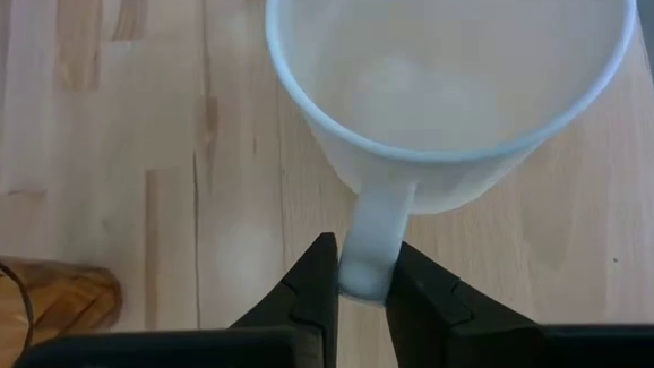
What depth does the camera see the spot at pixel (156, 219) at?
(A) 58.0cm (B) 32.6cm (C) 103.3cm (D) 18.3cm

B

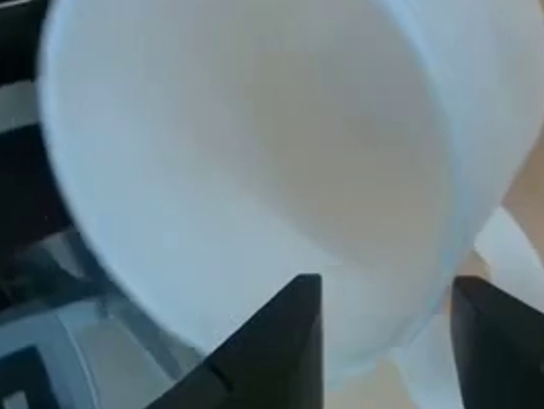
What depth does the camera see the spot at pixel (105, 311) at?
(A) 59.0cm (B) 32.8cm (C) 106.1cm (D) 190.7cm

C

